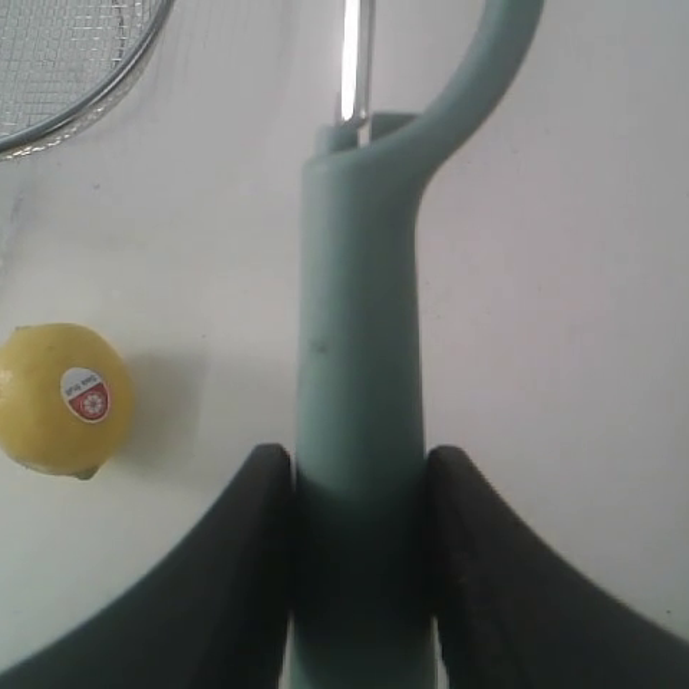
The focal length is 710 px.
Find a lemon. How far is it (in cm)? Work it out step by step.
Position in the image: (56, 398)
Edges: (46, 472), (68, 323)
Apparent span = √((68 - 46)² + (472 - 323)²) = 151 px
True span ≈ 6.1 cm
Depth = focal length · true span / apparent span = 710 · 6.1 / 151 = 28.7 cm
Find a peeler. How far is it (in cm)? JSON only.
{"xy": [361, 346], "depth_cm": 10.4}
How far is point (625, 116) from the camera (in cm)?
35.0
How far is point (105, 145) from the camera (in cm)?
36.5
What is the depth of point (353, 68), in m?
0.366
